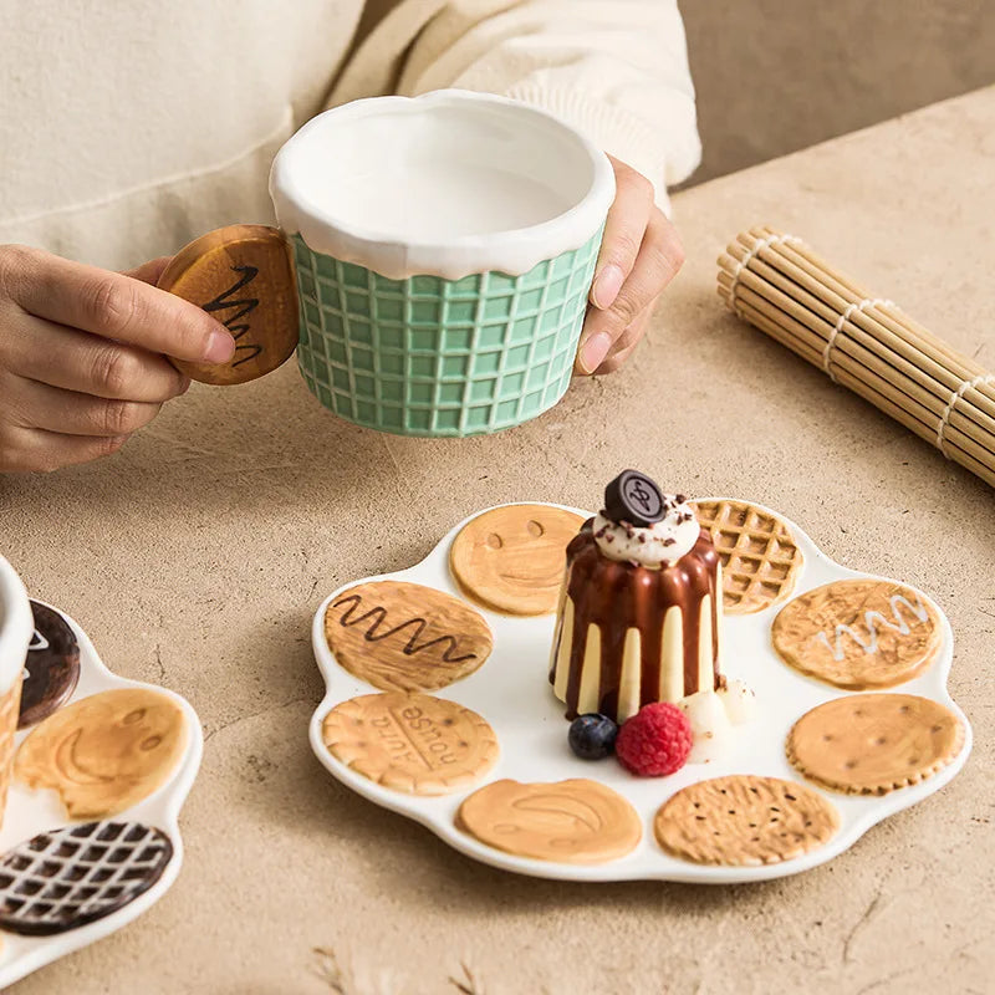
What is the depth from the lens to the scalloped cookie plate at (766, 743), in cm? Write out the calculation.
Edges: (314, 710), (970, 727)
True span across the line of sight ≈ 20.0 cm
Span in the image = √((970 − 314)² + (727 − 710)²) = 656 px
Focal length ≈ 2730 px
Distance = focal length × true span / span in the image = 2730 × 20.0 / 656 = 83.2 cm
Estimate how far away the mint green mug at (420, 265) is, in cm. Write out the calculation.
Edges: (440, 91), (440, 438)
True span across the line of sight ≈ 11.3 cm
Span in the image = 438 − 91 = 347 px
Distance = focal length × true span / span in the image = 2730 × 11.3 / 347 = 88.9 cm
